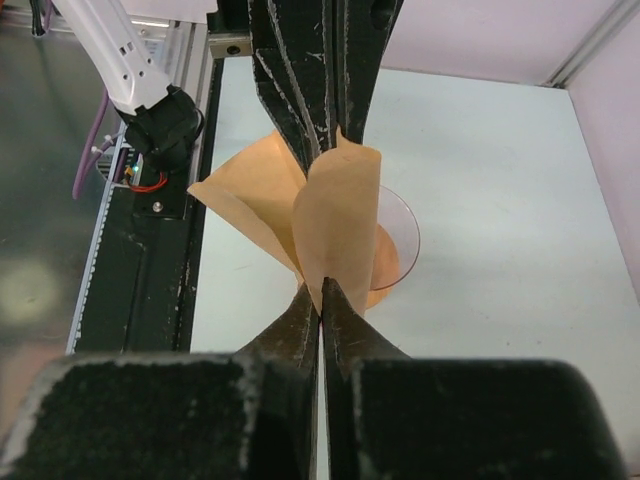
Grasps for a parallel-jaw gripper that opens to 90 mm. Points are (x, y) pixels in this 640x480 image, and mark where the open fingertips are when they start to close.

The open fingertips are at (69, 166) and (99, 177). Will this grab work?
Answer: Yes

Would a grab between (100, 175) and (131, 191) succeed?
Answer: No

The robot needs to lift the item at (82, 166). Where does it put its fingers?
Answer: [[72, 171], [92, 179]]

